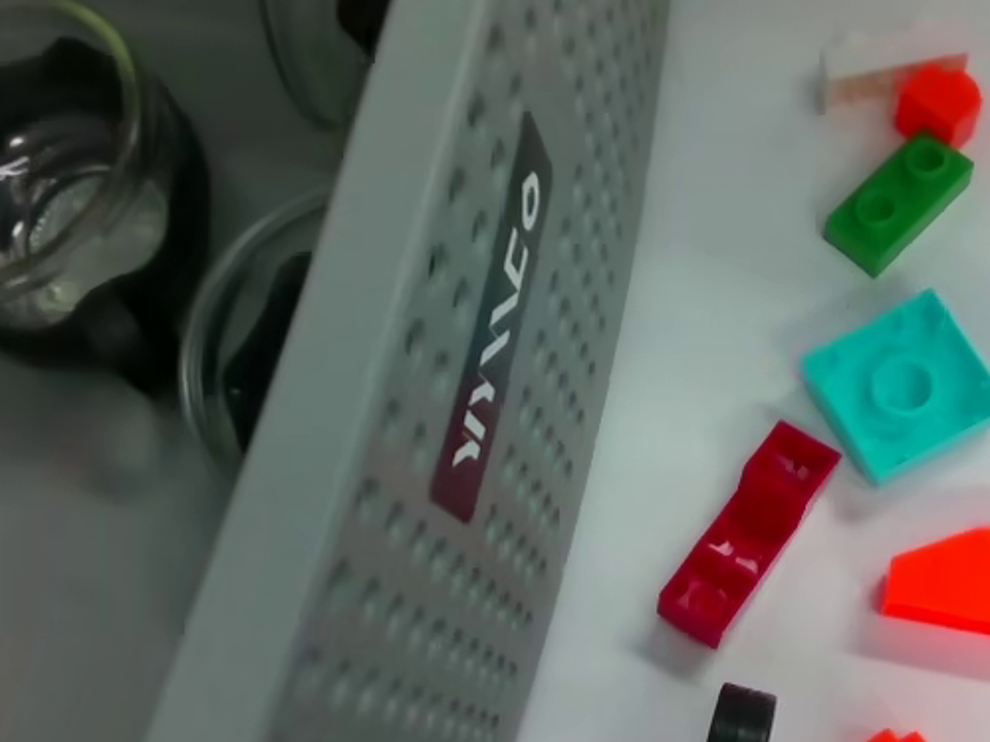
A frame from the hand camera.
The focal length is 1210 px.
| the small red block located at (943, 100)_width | 17 millimetres |
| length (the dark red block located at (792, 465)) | 49 millimetres |
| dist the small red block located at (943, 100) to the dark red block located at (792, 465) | 89 millimetres |
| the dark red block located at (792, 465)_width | 15 millimetres |
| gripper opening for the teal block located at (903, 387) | 33 millimetres |
